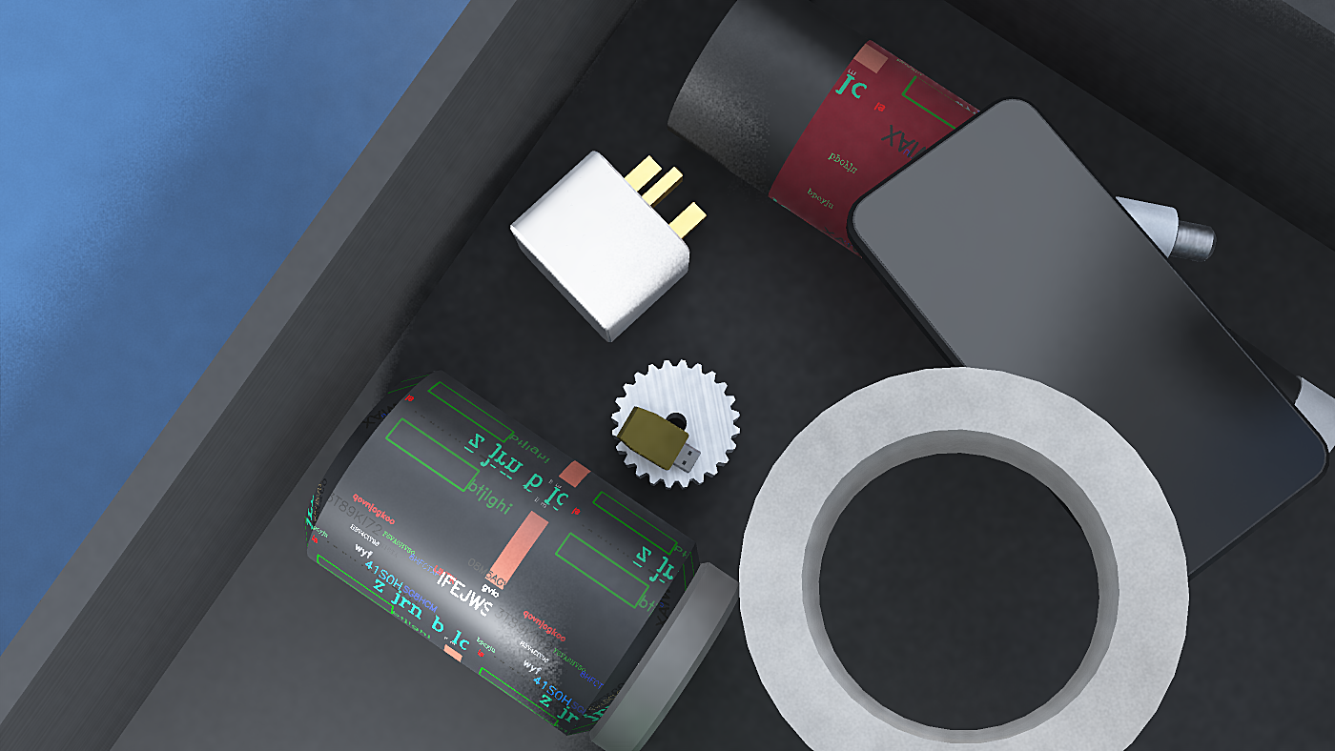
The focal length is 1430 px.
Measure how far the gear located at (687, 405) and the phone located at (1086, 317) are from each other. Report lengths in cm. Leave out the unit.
13.1
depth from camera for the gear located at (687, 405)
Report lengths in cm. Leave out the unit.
46.8
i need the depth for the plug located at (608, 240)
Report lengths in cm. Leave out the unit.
45.1
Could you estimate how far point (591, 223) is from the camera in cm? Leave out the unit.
45.1
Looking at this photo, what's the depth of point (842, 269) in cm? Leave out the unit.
49.5
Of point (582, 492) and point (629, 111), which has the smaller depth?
point (582, 492)
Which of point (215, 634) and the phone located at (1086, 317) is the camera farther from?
point (215, 634)
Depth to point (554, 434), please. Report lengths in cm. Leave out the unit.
48.8
